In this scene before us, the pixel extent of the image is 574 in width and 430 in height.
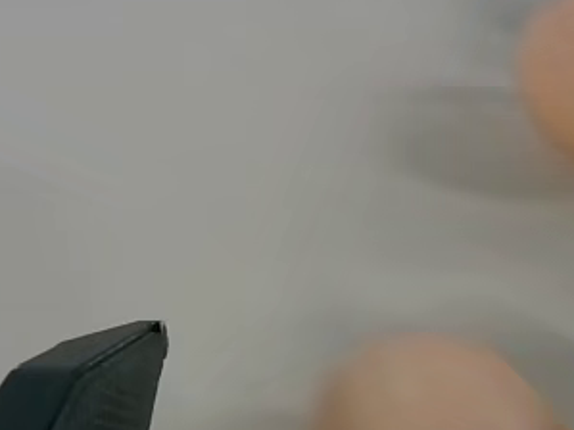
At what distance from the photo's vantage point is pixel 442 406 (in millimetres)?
101

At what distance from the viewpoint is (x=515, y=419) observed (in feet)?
0.325

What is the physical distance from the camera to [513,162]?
183 mm

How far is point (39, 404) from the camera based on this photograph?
0.071m

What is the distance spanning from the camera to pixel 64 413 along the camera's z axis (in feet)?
0.231
